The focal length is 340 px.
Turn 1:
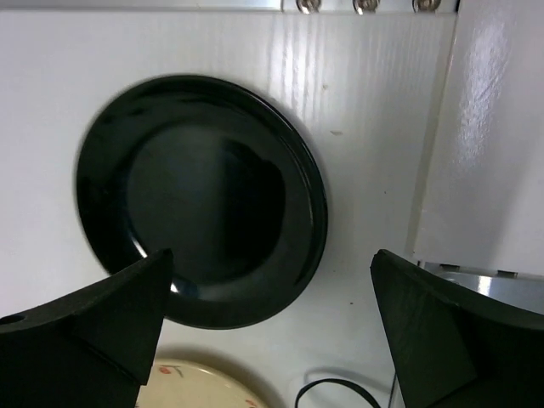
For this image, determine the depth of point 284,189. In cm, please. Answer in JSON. {"result_cm": 18.2}
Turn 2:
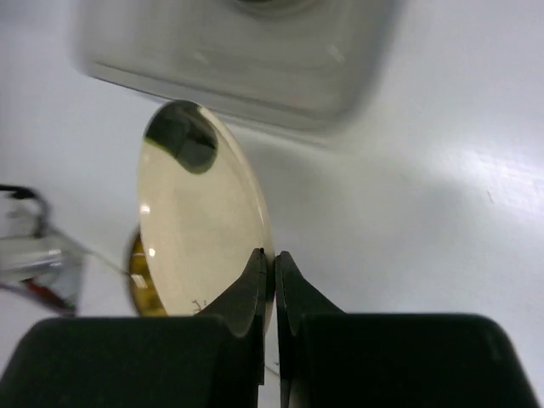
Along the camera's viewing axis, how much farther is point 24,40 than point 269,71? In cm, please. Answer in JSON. {"result_cm": 17.1}
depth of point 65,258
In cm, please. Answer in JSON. {"result_cm": 47.2}
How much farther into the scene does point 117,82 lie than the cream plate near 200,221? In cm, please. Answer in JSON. {"result_cm": 20.7}
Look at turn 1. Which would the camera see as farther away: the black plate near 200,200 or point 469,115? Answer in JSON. {"result": "black plate near 200,200"}
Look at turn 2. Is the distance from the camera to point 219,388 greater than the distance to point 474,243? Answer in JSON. {"result": false}
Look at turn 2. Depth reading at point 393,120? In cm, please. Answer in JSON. {"result_cm": 26.9}
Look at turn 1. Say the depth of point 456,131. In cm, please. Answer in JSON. {"result_cm": 15.9}
